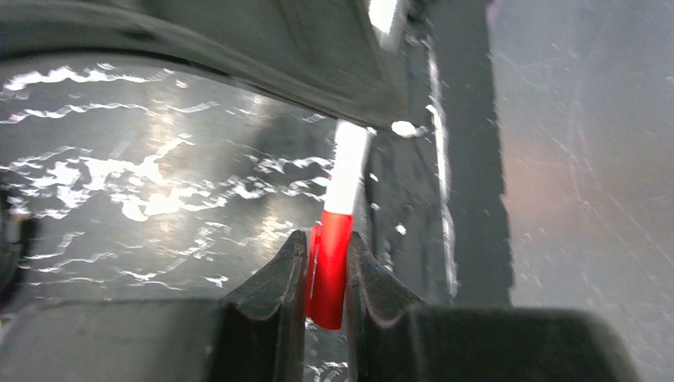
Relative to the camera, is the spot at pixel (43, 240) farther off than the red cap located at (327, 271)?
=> yes
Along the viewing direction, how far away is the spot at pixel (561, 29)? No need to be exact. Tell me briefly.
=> I'd say 0.32 m.
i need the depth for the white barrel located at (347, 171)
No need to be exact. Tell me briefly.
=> I'd say 0.12 m.
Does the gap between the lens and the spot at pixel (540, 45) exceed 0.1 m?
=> yes
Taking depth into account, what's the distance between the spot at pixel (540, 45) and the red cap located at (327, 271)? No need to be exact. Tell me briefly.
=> Somewhere around 0.32 m.
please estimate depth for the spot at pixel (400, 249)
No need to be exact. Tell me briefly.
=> It's roughly 0.30 m from the lens.
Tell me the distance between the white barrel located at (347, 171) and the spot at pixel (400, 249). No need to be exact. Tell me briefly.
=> roughly 0.20 m
